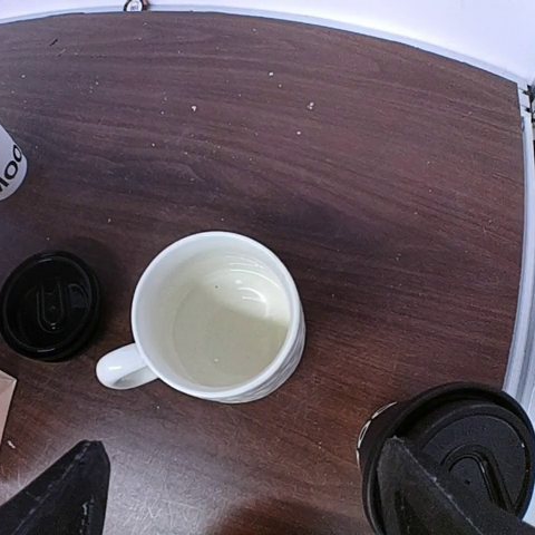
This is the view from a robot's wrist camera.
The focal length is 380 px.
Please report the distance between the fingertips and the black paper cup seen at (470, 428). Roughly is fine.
4 inches
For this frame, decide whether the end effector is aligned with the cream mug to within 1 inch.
no
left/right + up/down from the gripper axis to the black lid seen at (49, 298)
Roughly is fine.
left 6 inches, down 2 inches
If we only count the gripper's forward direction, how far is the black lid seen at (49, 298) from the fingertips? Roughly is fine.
7 inches
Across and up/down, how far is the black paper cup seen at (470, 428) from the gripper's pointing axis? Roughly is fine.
right 4 inches, down 1 inch
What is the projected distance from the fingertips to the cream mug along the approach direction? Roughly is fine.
7 inches
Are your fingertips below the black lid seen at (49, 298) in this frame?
yes
